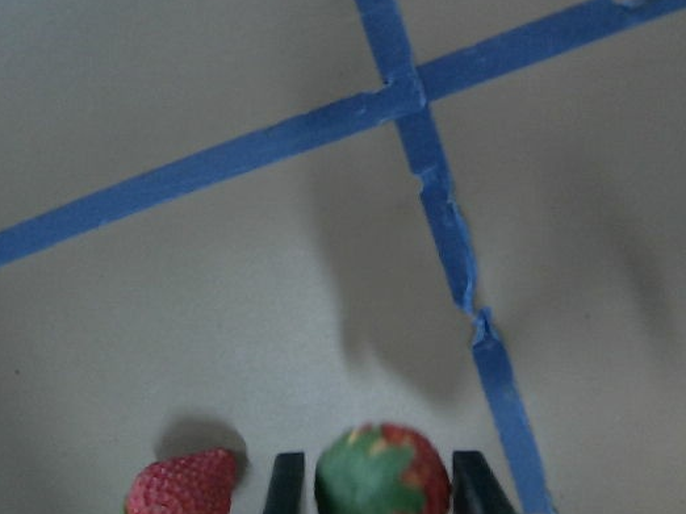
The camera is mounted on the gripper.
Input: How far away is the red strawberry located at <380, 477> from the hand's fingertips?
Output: 2.2 cm.
